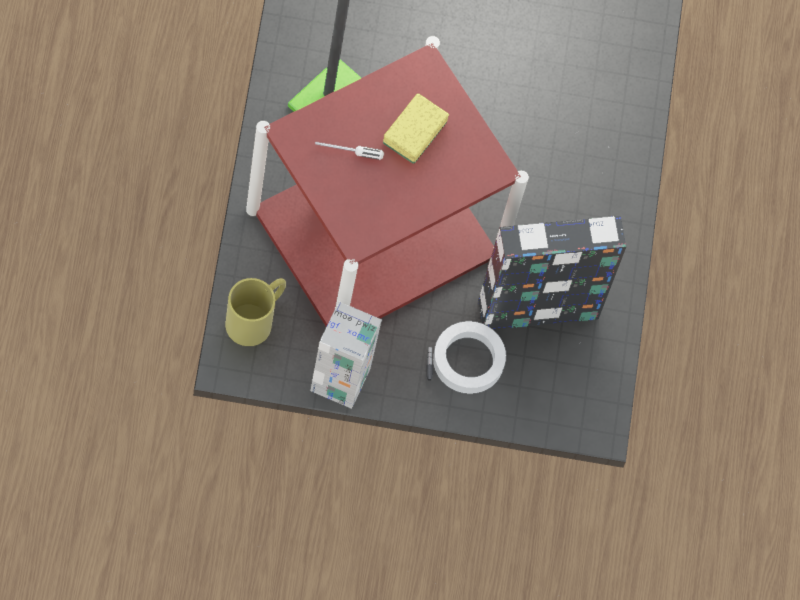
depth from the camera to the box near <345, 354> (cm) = 494
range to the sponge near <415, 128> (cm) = 494
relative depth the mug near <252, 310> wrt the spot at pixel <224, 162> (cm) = -107
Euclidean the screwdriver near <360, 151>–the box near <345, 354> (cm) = 30
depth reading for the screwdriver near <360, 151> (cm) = 494
